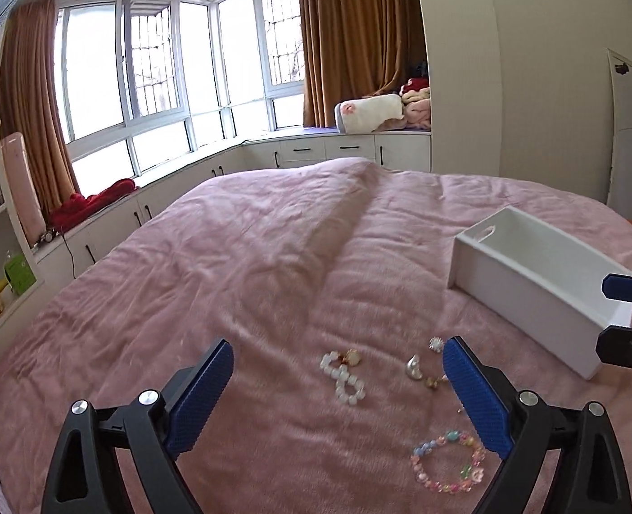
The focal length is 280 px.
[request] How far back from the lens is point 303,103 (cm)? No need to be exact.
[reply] Approximately 215 centimetres.
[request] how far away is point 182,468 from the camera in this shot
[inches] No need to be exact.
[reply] Its depth is about 8 inches.
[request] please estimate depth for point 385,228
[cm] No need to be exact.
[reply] Point 385,228 sits about 55 centimetres away.
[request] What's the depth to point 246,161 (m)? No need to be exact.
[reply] Somewhere near 2.13 metres.
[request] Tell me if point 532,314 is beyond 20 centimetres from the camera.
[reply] yes
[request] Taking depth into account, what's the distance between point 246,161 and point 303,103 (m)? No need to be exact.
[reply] ~0.71 metres
